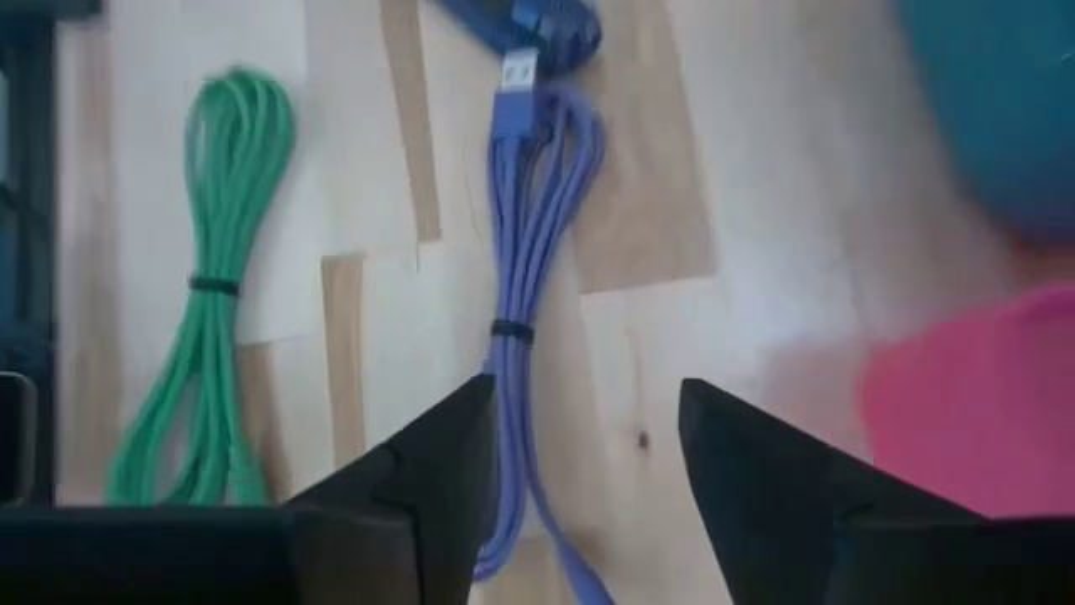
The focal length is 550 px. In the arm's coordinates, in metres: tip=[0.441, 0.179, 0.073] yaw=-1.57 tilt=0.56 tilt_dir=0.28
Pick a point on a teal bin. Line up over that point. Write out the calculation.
Teal bin: at (991, 44)
Going straight down, the gripper lands at: (606, 398)
Error right in the picture: about 0.103 m
Error up in the picture: about 0.092 m
Picture right, in the arm's axes = (cos(yaw), sin(yaw)) = (cos(-1.57), sin(-1.57)) = (0.001, -1.000)
Picture up, in the arm's axes = (-sin(yaw), cos(yaw)) = (1.000, 0.001)
Move = error right * picture right + error up * picture up = 0.103 * (0.001, -1.000) + 0.092 * (1.000, 0.001) = (0.092, -0.103) m
Target = tip + move = (0.441, 0.179) + (0.092, -0.103) = (0.533, 0.076) m
Length of the move = sqrt(0.092^2 + (-0.103)^2) = 0.138 m
Lined up to begin with (within 0.02 m)? 0.138 >= 0.02, so no
